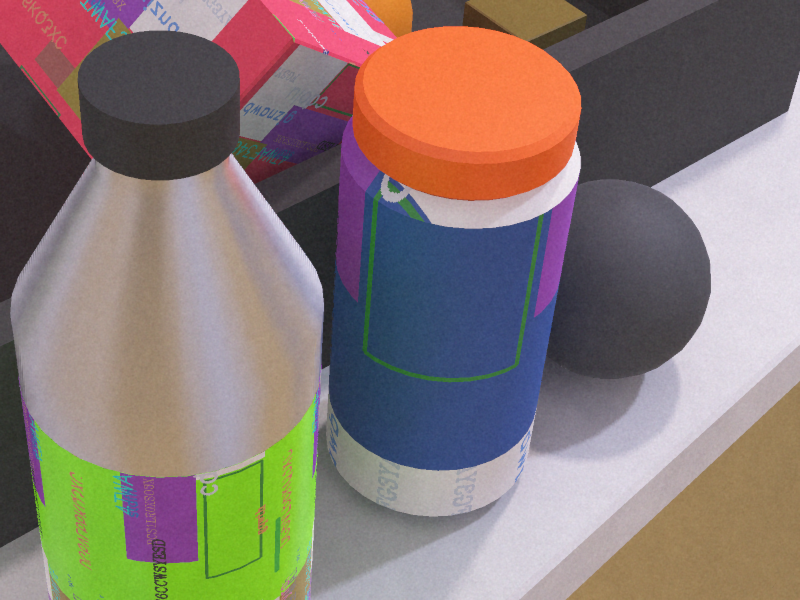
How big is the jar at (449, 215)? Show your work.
Actual size ~ 14.1 cm
Edges: (395, 510), (484, 29)
Size in pixels = sqrt((484 - 395)**2 + (510 - 29)**2) = 489 px
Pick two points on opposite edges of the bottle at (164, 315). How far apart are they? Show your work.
Actual size ~ 6.4 cm
Edges: (10, 315), (323, 315)
Size in pixels = 323 - 10 = 313 px
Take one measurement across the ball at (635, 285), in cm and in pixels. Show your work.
Actual size ~ 5.9 cm
Edges: (618, 378), (653, 189)
Size in pixels = sqrt((653 - 618)**2 + (378 - 189)**2) = 192 px
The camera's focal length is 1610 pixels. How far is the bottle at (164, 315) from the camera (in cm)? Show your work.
Distance = focal length * actual size / size in pixels = 1610 * 6.4 / 313 = 32.9 cm
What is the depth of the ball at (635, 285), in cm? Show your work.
Distance = focal length * actual size / size in pixels = 1610 * 5.9 / 192 = 49.5 cm
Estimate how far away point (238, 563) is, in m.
0.356
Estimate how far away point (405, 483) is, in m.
0.456
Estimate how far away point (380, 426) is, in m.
0.444
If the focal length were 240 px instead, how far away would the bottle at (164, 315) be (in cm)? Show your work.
Distance = focal length * actual size / size in pixels = 240 * 6.4 / 313 = 4.9 cm
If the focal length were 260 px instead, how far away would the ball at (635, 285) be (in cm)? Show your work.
Distance = focal length * actual size / size in pixels = 260 * 5.9 / 192 = 8.0 cm
